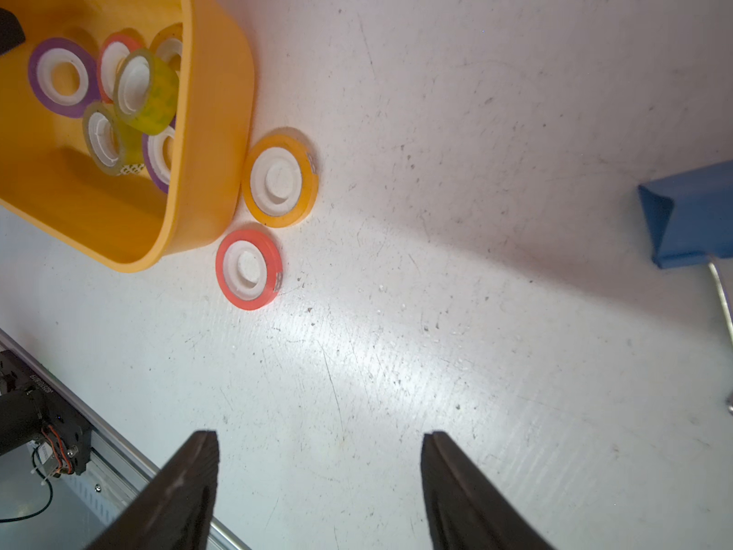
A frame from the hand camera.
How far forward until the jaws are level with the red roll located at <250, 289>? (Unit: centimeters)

13.2 cm.

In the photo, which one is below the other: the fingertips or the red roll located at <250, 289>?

The fingertips.

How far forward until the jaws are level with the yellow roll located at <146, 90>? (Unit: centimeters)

18.1 cm.

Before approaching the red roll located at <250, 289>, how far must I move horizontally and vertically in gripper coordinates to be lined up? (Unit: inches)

Left: 2.3 in / down: 0.8 in.

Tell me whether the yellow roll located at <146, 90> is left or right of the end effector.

Left.

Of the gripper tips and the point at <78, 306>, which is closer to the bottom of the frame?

The gripper tips.

